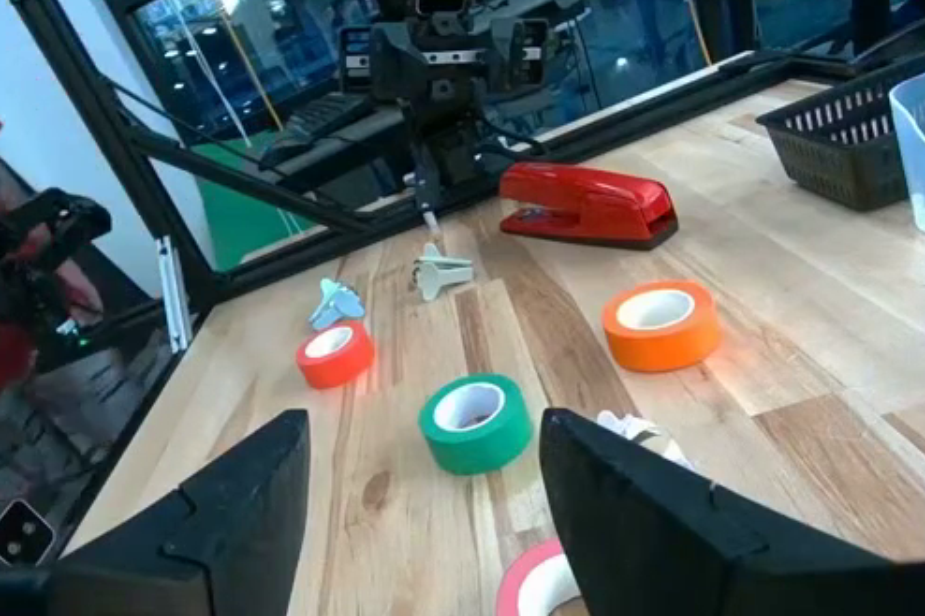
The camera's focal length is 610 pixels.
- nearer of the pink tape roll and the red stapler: The pink tape roll.
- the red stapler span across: 6 cm.
